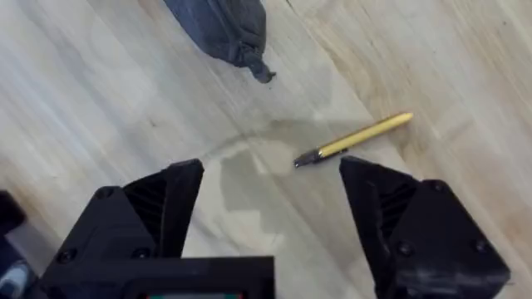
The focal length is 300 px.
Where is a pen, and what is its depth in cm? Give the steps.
Pixel: (357, 136)
Endpoints: (293, 165), (412, 115)
Size in the image = √((412 − 293)² + (165 − 115)²) = 129 px
True size ≈ 14.6 cm
Distance from the camera = focal length × true size / size in the image = 300 × 14.6 / 129 = 34.0 cm
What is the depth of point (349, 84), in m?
0.350
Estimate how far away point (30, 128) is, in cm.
36.4
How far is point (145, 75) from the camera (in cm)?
35.5
